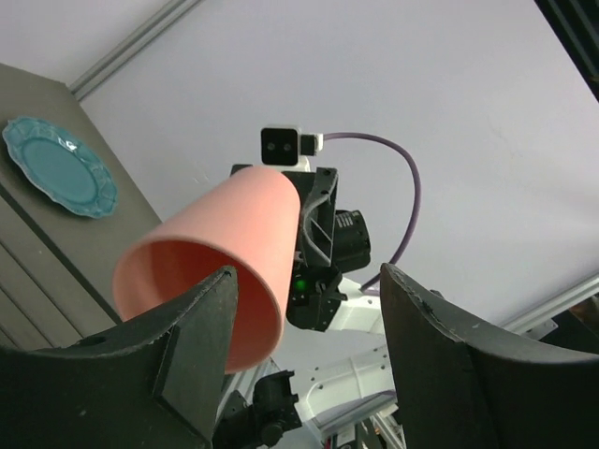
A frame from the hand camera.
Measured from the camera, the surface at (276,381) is 0.59 m away.
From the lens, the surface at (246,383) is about 0.76 m away.
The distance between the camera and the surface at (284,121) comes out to 0.83 m.
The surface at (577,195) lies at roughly 0.79 m from the camera.
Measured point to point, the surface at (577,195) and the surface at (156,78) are 0.98 m apart.
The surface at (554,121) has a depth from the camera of 0.77 m.
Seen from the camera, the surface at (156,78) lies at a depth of 0.84 m.
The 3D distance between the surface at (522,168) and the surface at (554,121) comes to 0.12 m.
